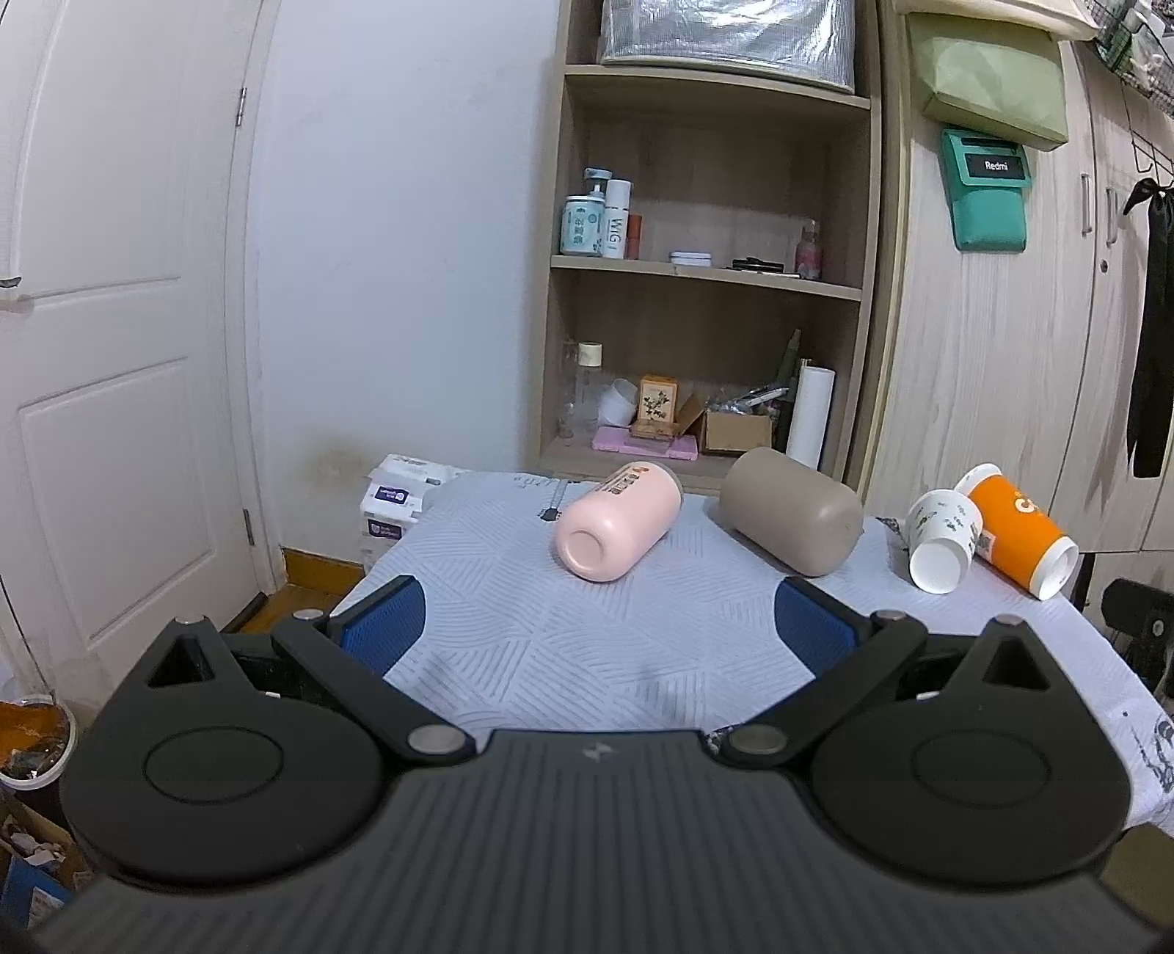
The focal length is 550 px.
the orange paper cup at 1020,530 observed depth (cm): 38.1
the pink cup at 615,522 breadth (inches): 2.3
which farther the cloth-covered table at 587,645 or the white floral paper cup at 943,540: white floral paper cup
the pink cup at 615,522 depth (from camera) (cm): 36.2
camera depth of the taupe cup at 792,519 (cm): 39.0
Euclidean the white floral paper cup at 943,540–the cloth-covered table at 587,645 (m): 0.289
